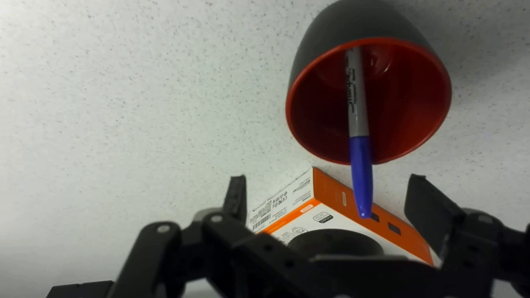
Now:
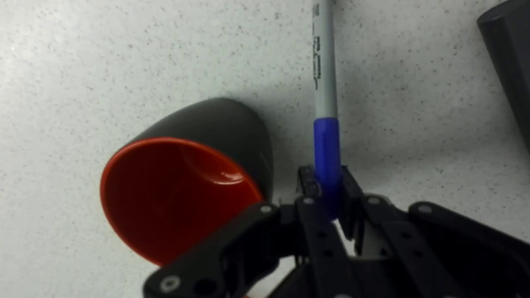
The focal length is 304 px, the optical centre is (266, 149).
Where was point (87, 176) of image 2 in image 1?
[203, 95]
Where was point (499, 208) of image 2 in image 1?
out of view
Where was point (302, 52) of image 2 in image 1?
out of view
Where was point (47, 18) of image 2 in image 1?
out of view
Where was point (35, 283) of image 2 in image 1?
[153, 194]
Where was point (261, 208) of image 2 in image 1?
on the gripper
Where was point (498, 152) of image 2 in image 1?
out of view
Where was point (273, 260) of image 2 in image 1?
on the gripper
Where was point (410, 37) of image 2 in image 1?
out of view
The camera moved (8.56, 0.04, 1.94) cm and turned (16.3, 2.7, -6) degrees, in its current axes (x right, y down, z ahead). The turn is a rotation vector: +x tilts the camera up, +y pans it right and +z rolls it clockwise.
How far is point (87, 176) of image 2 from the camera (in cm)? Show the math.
In image 1: (203, 95)
Lens distortion: small
With the camera's turn undone = (203, 95) rotated by (-16.3, -2.7, 6) degrees = (190, 175)
Disparity in x = 190 − 87 = 103 px
Pixels from centre = 190 − 266 = -76 px
Depth = (focal length × move right − pixels from centre × move ahead) ÷ disparity = (304 × 8.56 − (-76) × 1.94) ÷ 103 = (2602.24 − (-147.44)) ÷ 103 = 2749.68 ÷ 103 = 26.7 cm
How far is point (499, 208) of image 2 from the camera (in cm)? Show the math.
In image 1: out of view, so can't triangulate
Depth by eye ≈ 22.1 cm
